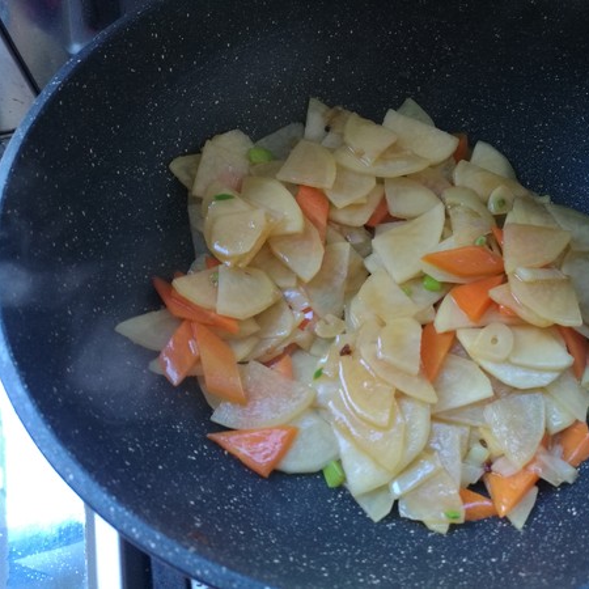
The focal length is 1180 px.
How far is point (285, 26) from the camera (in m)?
0.545
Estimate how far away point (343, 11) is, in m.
0.548
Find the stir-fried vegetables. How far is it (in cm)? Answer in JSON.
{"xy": [392, 314], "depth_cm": 53.7}
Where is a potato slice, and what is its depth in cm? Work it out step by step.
Location: (265, 399)
Endpoints: (212, 415), (309, 388)
Size in the image = sqrt((309 - 212)**2 + (415 - 388)**2) = 101 px
True size ~ 4.4 cm
Distance = focal length * true size / size in the image = 1180 * 4.4 / 101 = 51.4 cm
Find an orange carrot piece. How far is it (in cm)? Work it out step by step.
Location: (257, 445)
Endpoints: (206, 436), (289, 446)
Size in the image = sqrt((289 - 206)**2 + (446 - 436)**2) = 84 px
True size ~ 3.6 cm
Distance = focal length * true size / size in the image = 1180 * 3.6 / 84 = 50.6 cm
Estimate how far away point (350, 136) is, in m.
0.558
